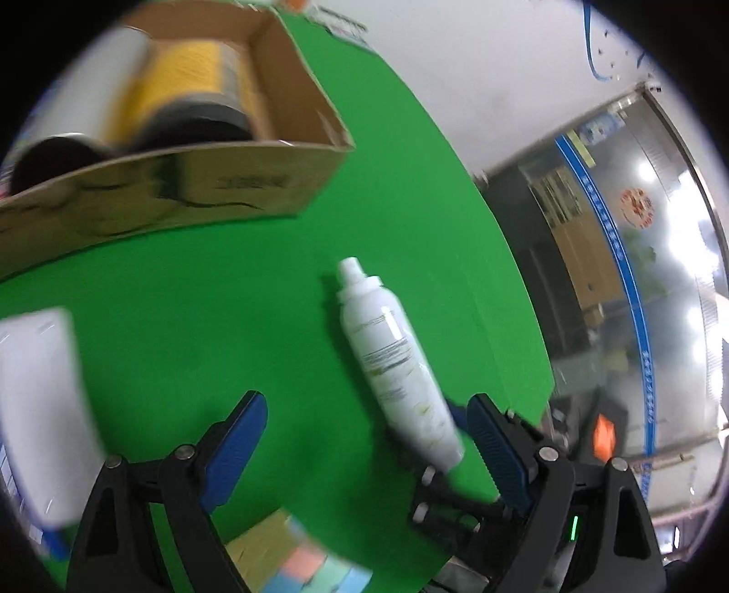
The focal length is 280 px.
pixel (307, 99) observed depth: 16.7 centimeters
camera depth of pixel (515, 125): 126.9 centimeters
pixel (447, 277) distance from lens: 31.2 centimeters
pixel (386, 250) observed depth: 26.0 centimeters
